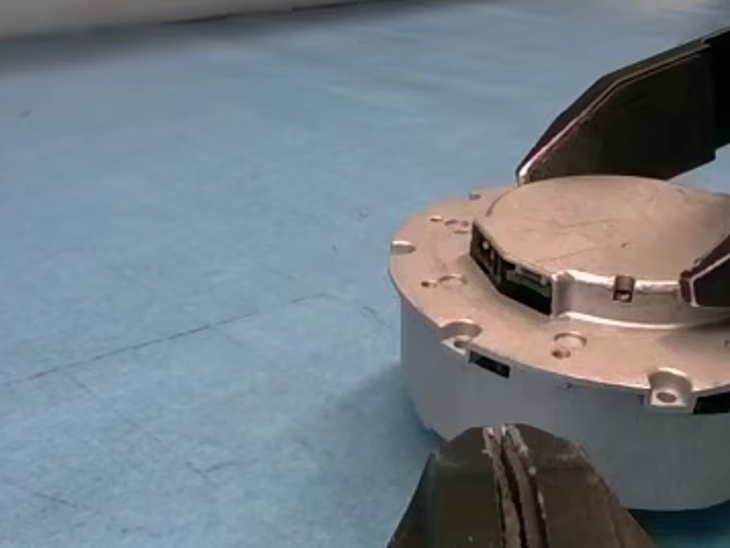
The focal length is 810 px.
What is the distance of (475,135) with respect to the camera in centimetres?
38.4

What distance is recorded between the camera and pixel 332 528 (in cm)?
14.7

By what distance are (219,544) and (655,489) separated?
7.6cm

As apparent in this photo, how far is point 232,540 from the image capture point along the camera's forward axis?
5.69 inches

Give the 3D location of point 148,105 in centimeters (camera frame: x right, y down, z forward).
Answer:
(-10.8, -8.3, 42.5)

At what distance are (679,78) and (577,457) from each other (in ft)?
0.43

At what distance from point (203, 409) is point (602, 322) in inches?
3.61

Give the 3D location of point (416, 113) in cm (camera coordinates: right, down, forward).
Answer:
(2.6, -7.9, 41.5)

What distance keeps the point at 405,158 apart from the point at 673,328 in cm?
22.8

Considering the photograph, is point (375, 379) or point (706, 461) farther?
point (375, 379)

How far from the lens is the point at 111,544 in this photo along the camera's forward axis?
0.14 m

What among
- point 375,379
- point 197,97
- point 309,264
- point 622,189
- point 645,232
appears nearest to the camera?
point 645,232

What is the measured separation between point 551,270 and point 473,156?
0.23 m

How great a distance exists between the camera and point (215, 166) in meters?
0.34

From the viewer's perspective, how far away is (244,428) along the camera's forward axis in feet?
0.57

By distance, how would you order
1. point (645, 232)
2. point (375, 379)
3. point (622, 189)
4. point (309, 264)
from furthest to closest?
point (309, 264), point (375, 379), point (622, 189), point (645, 232)

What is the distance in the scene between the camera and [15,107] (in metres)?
0.41

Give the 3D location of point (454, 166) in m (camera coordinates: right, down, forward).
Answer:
(0.038, -0.044, 0.342)

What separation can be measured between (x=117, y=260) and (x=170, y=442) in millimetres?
99

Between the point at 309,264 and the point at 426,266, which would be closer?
the point at 426,266

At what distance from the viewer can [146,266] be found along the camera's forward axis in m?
0.25

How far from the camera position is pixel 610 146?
185 millimetres

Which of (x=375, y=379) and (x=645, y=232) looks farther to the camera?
(x=375, y=379)
